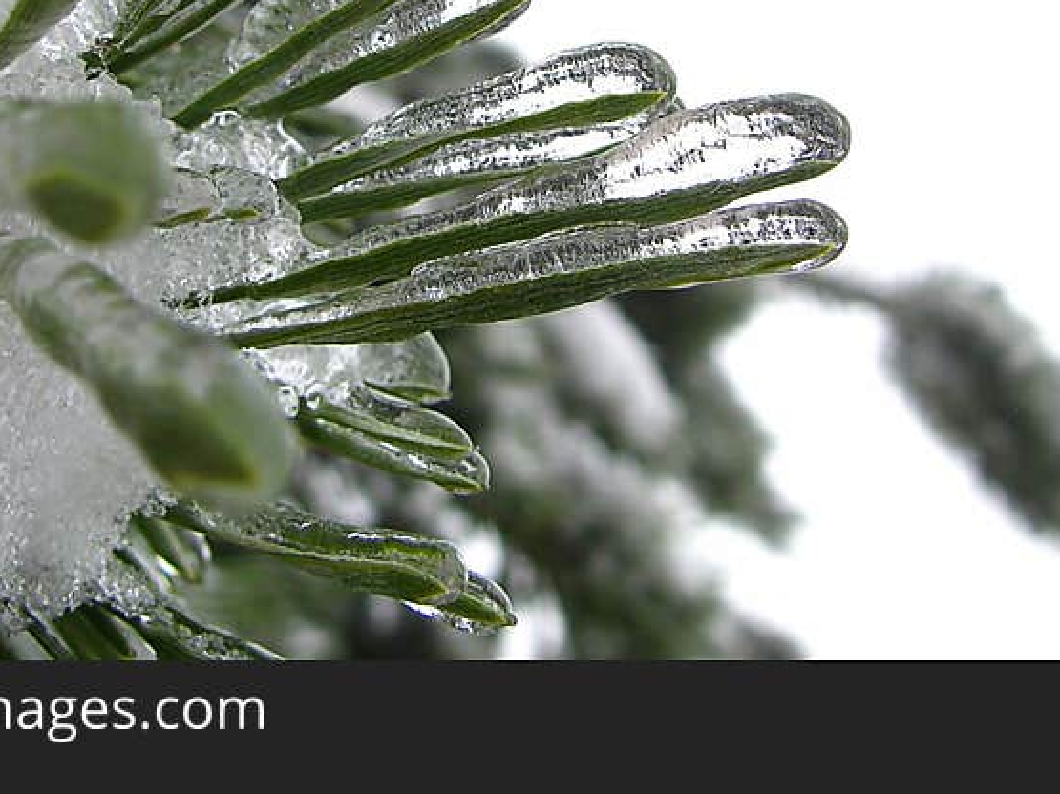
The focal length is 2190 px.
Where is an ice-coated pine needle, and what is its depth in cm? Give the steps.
Location: (596, 191)
Opposite edges: (218, 294), (843, 123)
Size in pixels = sqrt((843 - 218)**2 + (294 - 123)**2) = 648 px
Actual size ~ 4.0 cm
Depth = focal length * actual size / size in pixels = 2190 * 4.0 / 648 = 13.5 cm
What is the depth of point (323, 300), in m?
0.145
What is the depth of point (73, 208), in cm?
10.2
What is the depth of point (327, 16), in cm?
14.3
